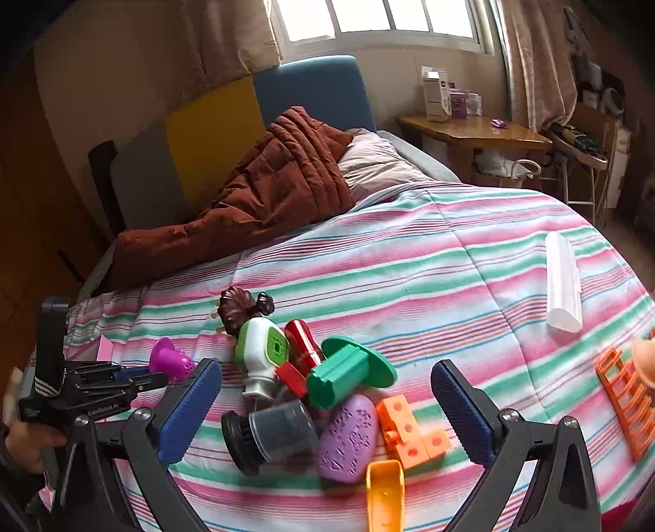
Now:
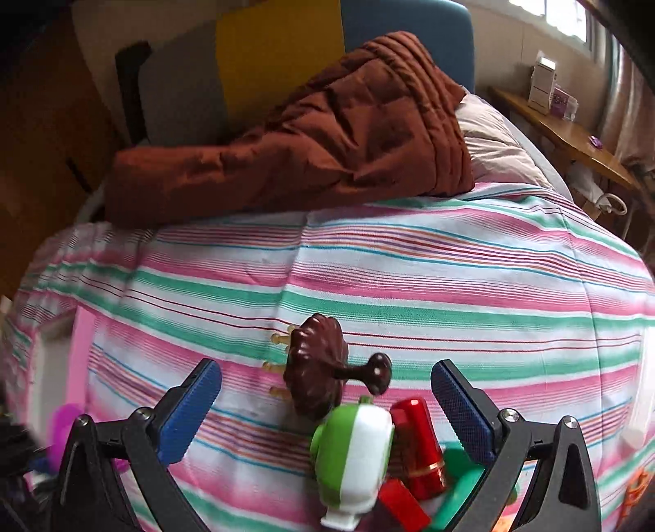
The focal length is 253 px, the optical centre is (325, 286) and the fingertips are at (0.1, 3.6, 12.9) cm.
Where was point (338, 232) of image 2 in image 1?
[256, 256]
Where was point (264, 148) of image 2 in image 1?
[208, 219]
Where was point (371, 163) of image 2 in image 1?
[273, 212]
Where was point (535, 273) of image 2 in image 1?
[395, 239]
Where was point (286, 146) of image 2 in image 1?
[220, 215]
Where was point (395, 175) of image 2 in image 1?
[287, 214]
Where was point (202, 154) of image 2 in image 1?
[174, 229]
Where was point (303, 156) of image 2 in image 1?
[230, 219]
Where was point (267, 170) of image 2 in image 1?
[211, 231]
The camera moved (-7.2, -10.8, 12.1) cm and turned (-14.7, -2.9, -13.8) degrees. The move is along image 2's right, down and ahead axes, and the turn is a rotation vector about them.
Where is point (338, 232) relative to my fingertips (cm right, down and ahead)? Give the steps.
Match in image 1: (256, 256)
Lens distortion: small
With the camera's turn undone = (256, 256) rotated by (14.7, 2.9, 13.8) degrees = (283, 172)
Shift in y = 172 - 232 = -60 px
Pixels from centre = 172 - 286 = -114 px
Depth = (focal length * move down - pixels from centre * move ahead) / shift = (253 * (-10.8) - (-114) * 12.1) / (-60) = (-2732.4 - (-1379.4)) / (-60) = -1353 / (-60) = 22.6 cm
Right of the camera = (x - centre x) * depth / focal length = (338 - 325) * 22.6 / 253 = 1.2 cm
Down from the camera = (y - centre y) * depth / focal length = (232 - 286) * 22.6 / 253 = -4.8 cm
From the fingertips = (right, down, depth) - fingertips = (1.2, -4.8, 22.6) - (0.1, 3.6, 12.9) = (1.1, -8.4, 9.7) cm
Would the fingertips close on that exact spot? no
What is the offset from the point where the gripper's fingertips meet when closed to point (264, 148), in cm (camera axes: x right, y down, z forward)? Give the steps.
Match in image 1: (208, 219)
Lens distortion: significant, but it mostly cancels in the depth
With the camera's turn undone = (208, 219) rotated by (14.7, 2.9, 13.8) degrees = (239, 117)
Shift in y = 117 - 148 = -31 px
Pixels from centre = 117 - 286 = -169 px
Depth = (focal length * move down - pixels from centre * move ahead) / shift = (253 * (-10.8) - (-169) * 12.1) / (-31) = (-2732.4 - (-2044.9)) / (-31) = -687.5 / (-31) = 22.2 cm
Right of the camera: about -6.2 cm
Down from the camera: about -13.9 cm
From the fingertips = (right, down, depth) - fingertips = (-6.2, -13.9, 22.2) - (0.1, 3.6, 12.9) = (-6.3, -17.5, 9.3) cm
Would the fingertips close on that exact spot? no
